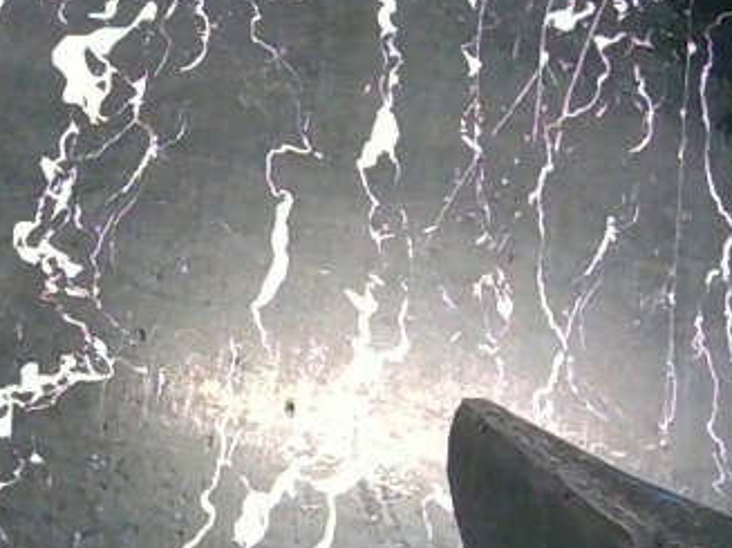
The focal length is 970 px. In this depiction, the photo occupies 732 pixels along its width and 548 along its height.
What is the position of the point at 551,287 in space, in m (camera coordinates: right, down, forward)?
(0.072, 0.006, 0.410)

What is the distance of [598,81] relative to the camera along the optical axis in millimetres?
438

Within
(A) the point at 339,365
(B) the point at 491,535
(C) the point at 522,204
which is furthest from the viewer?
(C) the point at 522,204

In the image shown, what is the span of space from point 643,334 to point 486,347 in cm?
6.4

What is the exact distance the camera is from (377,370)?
38.6 cm

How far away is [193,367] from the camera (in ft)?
1.213

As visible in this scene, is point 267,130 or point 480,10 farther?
point 480,10

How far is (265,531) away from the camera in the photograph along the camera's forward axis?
1.185 feet

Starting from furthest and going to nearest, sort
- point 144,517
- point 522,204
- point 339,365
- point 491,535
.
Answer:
1. point 522,204
2. point 339,365
3. point 144,517
4. point 491,535

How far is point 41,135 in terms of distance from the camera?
378 mm

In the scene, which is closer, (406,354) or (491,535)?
(491,535)

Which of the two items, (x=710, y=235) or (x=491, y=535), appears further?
(x=710, y=235)

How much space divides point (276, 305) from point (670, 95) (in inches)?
7.62

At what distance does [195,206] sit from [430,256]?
0.317 ft

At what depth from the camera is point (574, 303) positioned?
411 millimetres

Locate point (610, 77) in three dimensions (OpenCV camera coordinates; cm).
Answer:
(10.0, -8.3, 43.9)

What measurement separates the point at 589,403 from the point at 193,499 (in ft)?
0.525

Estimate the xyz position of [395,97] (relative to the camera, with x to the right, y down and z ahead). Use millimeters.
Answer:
(10, -73, 416)

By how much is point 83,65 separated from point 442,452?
212mm

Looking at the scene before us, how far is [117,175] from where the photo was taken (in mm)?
381

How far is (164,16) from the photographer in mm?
402

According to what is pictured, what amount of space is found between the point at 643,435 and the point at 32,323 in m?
0.243

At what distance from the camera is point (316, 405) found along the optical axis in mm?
377
